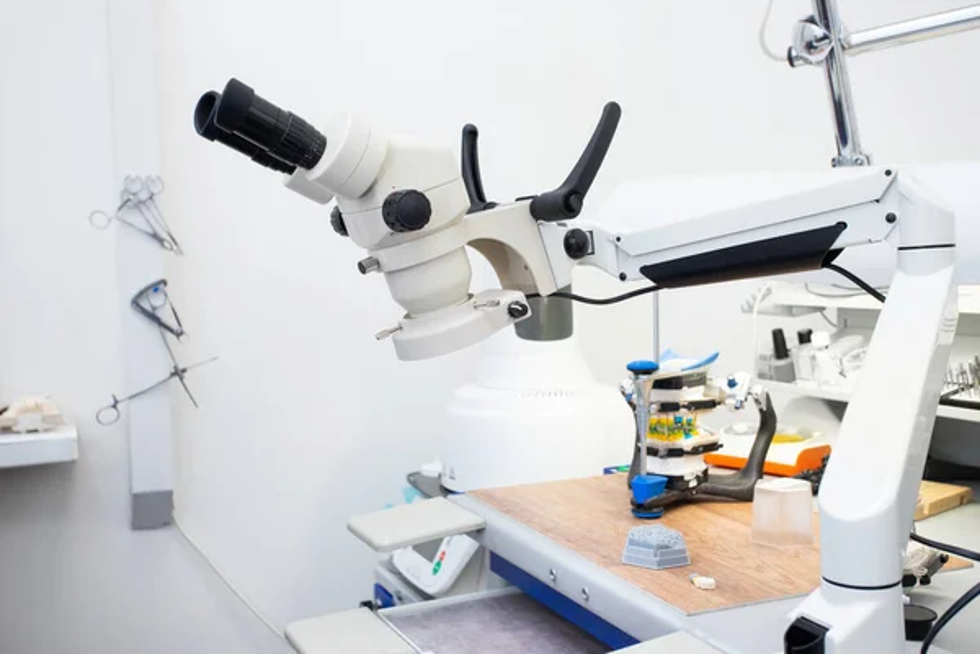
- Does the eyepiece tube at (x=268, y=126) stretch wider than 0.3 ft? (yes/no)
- No
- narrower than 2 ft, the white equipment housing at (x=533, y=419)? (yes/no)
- Yes
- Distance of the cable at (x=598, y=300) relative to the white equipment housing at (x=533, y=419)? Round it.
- About 2 ft
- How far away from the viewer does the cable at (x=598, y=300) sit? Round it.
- About 5 ft
